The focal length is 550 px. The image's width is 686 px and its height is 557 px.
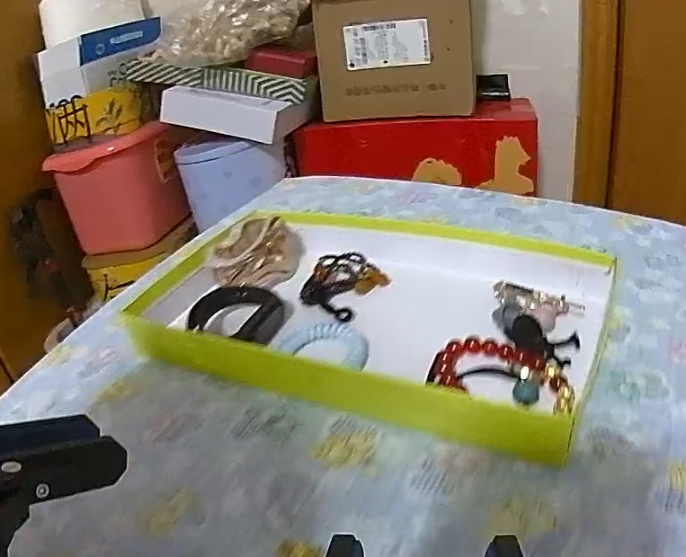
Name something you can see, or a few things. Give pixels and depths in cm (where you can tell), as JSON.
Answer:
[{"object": "blue coil hair tie", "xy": [325, 347]}, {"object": "lime-green tray", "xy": [352, 387], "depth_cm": 25.5}, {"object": "red bead bracelet", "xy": [478, 360]}]

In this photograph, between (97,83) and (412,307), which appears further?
(97,83)

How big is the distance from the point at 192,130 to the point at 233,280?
0.686 m

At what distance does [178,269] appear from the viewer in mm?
380

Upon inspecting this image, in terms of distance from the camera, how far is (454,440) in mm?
242

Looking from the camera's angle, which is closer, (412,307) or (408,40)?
(412,307)

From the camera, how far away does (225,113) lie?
2.714ft

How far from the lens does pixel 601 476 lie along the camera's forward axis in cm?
20.9

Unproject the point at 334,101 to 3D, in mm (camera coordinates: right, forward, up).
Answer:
(-20, 879, 293)

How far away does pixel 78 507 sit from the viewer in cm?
24.1

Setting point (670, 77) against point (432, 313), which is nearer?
point (432, 313)

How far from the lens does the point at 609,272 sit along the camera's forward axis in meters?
0.310

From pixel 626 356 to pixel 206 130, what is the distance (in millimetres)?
748

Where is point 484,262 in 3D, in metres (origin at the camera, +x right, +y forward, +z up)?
(0.091, 0.356, 0.012)

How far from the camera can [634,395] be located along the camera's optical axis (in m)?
0.249

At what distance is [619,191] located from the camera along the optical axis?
0.947 m

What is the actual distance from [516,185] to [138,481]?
2.564ft

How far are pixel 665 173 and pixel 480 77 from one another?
15.09 inches
